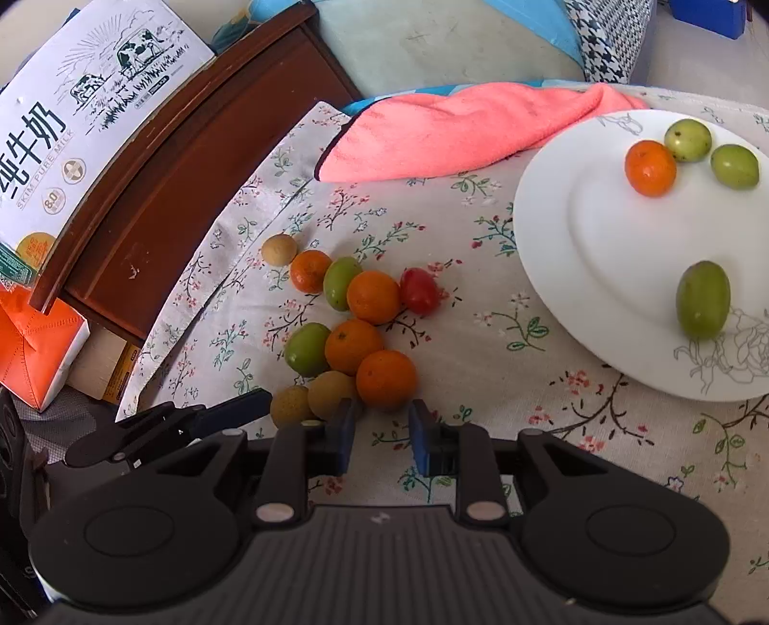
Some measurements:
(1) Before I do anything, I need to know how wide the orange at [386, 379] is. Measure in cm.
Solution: 3.0 cm
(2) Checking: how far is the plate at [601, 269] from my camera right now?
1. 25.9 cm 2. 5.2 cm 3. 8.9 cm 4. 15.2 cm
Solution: 4. 15.2 cm
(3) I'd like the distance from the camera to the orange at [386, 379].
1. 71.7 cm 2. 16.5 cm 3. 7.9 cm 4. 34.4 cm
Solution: 2. 16.5 cm
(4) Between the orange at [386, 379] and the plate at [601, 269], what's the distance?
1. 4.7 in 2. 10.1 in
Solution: 1. 4.7 in
